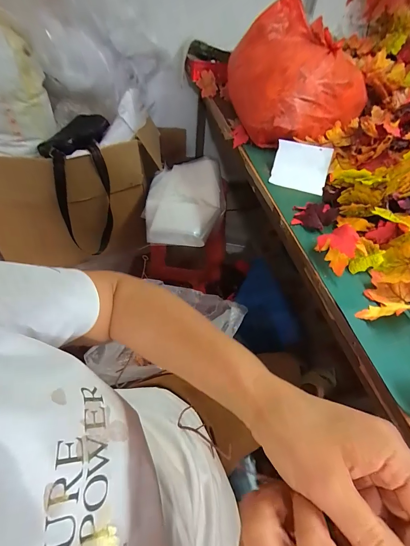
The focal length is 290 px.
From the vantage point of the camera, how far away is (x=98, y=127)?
1.008 meters

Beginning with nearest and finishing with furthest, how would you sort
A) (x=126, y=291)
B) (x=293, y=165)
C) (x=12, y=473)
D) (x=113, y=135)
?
(x=12, y=473)
(x=126, y=291)
(x=293, y=165)
(x=113, y=135)

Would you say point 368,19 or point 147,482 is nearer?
point 147,482

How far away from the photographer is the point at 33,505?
7.18 inches

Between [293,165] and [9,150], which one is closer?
[293,165]

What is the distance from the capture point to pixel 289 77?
787 millimetres

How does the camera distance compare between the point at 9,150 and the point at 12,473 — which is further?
the point at 9,150

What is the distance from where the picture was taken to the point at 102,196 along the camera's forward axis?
109.0 cm

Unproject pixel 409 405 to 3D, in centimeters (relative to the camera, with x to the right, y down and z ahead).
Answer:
(28.0, 18.1, 39.3)

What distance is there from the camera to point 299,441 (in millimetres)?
163

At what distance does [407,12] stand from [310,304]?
4.049ft

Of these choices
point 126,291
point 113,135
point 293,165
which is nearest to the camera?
point 126,291

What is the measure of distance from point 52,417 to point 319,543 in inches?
7.21

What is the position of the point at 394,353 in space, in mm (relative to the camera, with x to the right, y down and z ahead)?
(300, 127, 454)

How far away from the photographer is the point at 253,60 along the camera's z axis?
83.0cm

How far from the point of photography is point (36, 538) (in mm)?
178

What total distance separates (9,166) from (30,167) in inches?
3.18

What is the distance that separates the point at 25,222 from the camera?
1158 millimetres

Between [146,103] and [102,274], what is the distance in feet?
3.743

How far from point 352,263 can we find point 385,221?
112 millimetres

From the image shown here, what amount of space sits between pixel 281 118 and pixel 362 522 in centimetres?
86.8

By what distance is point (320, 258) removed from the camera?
1.927ft

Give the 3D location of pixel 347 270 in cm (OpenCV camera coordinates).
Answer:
(27.5, -0.5, 55.4)
